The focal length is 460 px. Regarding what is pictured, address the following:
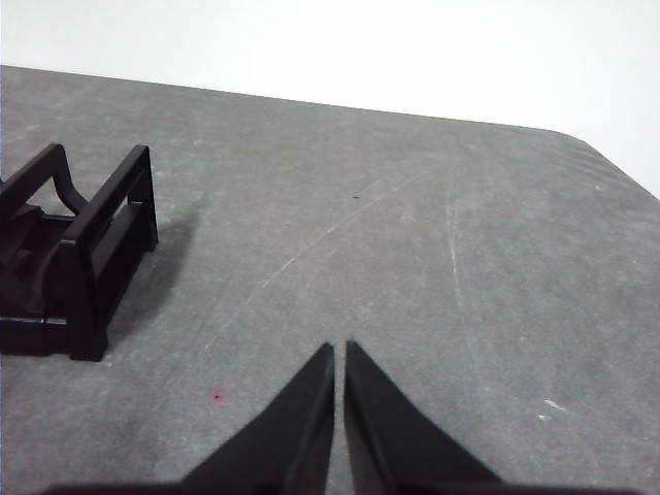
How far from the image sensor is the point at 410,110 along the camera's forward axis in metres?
0.724

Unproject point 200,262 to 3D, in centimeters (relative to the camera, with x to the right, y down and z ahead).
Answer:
(-10.2, 1.2, 34.5)

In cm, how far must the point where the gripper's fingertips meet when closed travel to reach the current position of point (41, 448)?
17.6

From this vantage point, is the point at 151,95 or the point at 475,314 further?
the point at 151,95

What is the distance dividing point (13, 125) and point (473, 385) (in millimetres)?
520

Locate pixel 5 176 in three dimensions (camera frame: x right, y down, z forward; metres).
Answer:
(-0.291, -0.061, 0.407)

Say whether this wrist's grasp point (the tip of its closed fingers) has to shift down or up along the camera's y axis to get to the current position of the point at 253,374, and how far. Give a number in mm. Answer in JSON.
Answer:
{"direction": "down", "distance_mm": 44}

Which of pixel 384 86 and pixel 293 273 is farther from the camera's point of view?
pixel 384 86

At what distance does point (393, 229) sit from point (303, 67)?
1.222ft

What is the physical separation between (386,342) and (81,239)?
0.185m

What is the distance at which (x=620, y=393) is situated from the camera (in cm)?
29.4

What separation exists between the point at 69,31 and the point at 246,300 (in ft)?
1.839

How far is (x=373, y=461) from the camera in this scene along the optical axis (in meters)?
0.078

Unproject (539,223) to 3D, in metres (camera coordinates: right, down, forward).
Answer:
(0.205, -0.023, 0.474)

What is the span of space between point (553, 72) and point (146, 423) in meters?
0.714

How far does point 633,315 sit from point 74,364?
15.40 inches

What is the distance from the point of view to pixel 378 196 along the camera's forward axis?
475 mm

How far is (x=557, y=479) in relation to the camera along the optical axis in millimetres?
238

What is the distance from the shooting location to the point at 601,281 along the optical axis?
0.402 meters

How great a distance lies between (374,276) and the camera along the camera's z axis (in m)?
0.360

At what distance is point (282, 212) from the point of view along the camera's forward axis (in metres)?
0.420

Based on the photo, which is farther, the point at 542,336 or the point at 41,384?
the point at 542,336

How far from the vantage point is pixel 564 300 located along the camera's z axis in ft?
1.210

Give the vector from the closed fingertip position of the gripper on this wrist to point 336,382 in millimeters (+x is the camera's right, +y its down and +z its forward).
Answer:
(-2, 49, 145)

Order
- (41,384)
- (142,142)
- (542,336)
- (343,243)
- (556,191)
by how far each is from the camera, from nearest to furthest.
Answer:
(41,384), (542,336), (343,243), (142,142), (556,191)

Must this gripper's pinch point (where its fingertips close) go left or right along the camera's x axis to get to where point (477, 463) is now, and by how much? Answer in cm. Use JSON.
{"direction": "right", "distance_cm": 2.0}

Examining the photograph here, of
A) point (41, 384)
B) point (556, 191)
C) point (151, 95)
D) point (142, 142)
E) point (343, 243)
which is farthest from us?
point (151, 95)
